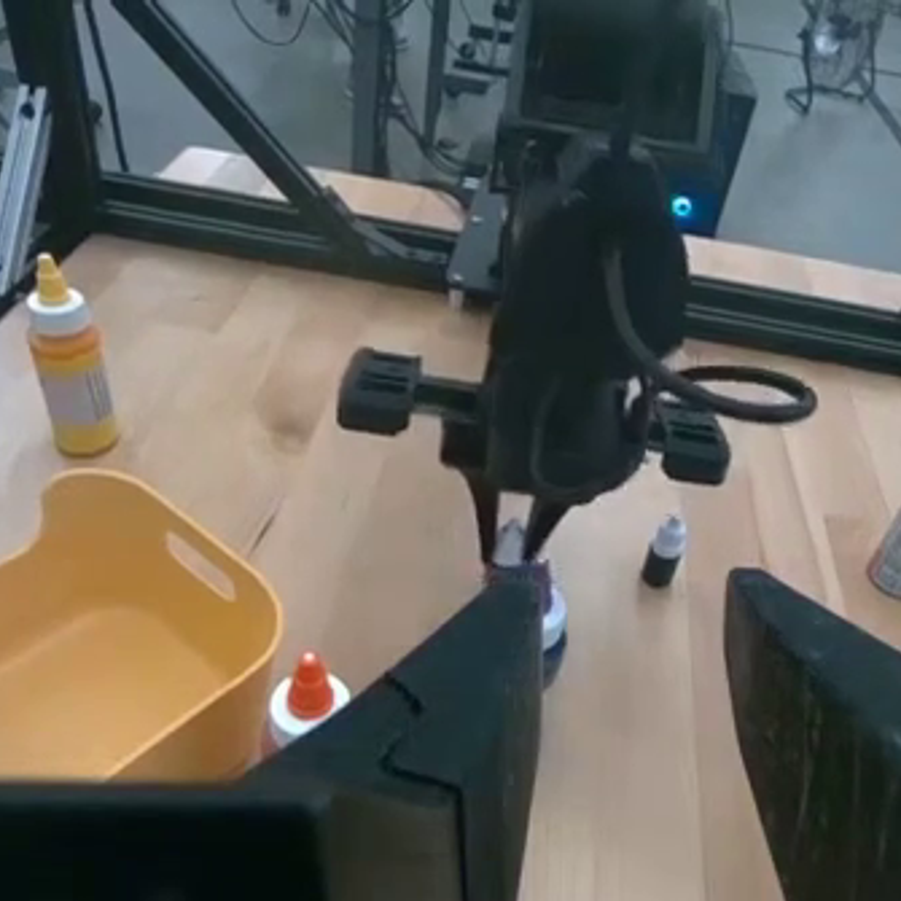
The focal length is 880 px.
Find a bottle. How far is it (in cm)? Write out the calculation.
Location: (65, 337)
Edge pixels: (42, 257), (94, 452)
Apparent size = √((94 − 42)² + (452 − 257)²) = 202 px
Real size ≈ 11.2 cm
Depth = focal length × real size ÷ apparent size = 880 × 11.2 ÷ 202 = 48.8 cm
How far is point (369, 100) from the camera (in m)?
2.14
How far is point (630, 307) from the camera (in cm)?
29.2
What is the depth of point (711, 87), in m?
0.32
